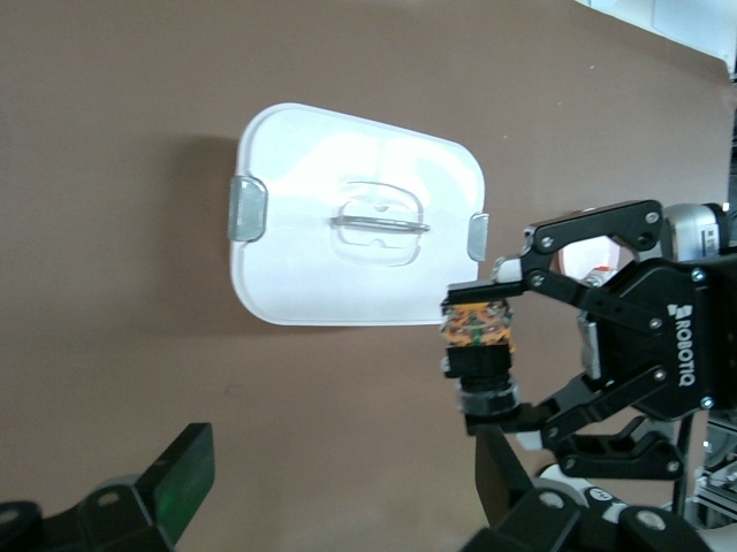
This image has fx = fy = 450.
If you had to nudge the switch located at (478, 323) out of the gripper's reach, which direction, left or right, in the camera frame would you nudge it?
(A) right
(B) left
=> A
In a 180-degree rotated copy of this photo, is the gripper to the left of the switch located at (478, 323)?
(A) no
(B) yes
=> A
